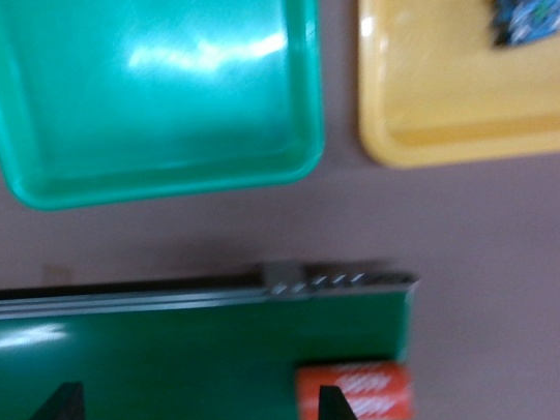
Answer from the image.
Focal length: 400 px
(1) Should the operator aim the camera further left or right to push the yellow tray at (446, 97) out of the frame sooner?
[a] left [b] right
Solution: a
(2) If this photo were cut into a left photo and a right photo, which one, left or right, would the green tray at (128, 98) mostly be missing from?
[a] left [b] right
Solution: b
